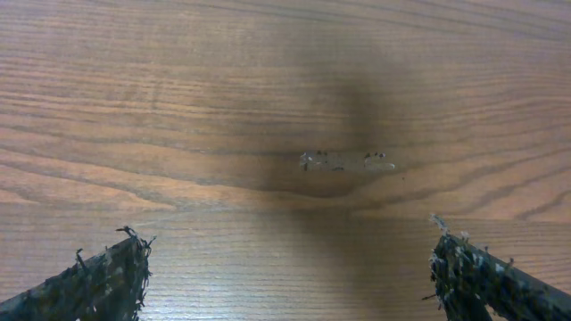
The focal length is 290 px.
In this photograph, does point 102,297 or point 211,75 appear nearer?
point 102,297

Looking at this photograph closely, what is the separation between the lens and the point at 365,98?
0.881ft

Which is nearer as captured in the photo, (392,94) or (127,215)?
(127,215)

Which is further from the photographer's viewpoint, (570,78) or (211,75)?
(570,78)

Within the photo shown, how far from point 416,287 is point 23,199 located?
0.307 m

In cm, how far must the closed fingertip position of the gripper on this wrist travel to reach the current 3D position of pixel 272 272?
13.2

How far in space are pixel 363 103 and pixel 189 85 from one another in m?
0.158

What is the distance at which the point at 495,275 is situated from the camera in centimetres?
7.0

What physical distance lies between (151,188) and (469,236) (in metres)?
0.262

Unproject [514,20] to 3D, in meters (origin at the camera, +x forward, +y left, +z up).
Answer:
(0.314, -0.254, 0.151)

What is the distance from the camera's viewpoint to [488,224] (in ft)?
0.795

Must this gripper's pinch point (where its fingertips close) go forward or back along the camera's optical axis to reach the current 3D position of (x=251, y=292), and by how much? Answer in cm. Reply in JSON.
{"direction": "forward", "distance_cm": 11.6}

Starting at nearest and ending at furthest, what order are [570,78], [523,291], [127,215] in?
[523,291], [127,215], [570,78]

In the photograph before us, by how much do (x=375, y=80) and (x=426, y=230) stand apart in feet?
0.467

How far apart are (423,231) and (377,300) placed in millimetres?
67

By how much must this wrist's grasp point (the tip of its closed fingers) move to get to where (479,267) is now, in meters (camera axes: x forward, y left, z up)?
(-0.020, -0.051, 0.007)

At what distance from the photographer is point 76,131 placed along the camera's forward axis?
23.5 cm

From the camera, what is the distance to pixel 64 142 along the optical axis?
0.232 m

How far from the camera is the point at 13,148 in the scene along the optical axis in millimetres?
227

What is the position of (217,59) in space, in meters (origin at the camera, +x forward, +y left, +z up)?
(0.267, 0.061, 0.092)

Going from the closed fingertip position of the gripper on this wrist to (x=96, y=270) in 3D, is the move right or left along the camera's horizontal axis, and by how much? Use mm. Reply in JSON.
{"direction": "left", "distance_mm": 46}

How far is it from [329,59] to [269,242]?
179 millimetres

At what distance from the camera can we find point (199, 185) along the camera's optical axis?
23.1 cm

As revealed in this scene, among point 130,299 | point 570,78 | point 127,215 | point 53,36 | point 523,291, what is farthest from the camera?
point 570,78

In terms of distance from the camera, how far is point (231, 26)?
0.917 feet

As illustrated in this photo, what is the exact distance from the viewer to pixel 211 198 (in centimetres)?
22.9

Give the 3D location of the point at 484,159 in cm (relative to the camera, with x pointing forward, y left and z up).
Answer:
(26.0, -18.3, 0.0)
